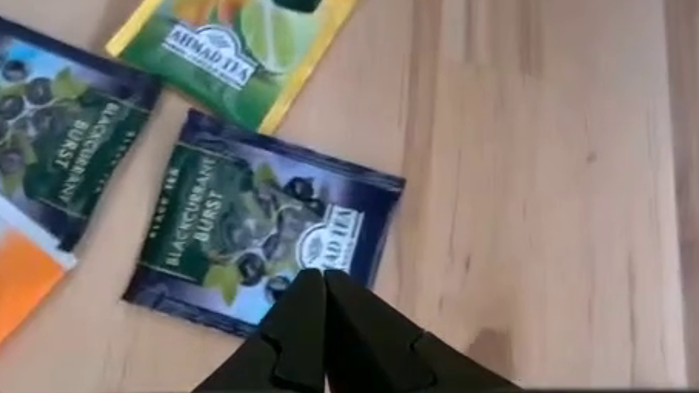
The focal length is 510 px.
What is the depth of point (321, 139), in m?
0.173
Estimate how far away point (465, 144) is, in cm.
17.6
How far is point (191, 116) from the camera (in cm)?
16.9
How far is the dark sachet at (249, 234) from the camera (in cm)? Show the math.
Real span ≈ 7.2 cm
Edge pixels: (158, 204), (373, 275)
Span in pixels = √((373 - 158)² + (275 - 204)²) = 226 px
Distance from the camera = focal length × real span / span in pixels = 510 × 7.2 / 226 = 16.2 cm
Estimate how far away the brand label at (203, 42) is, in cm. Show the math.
Real span ≈ 3.3 cm
Edge pixels: (174, 26), (252, 71)
Span in pixels = √((252 - 174)² + (71 - 26)²) = 90 px
Distance from the camera = focal length × real span / span in pixels = 510 × 3.3 / 90 = 18.7 cm
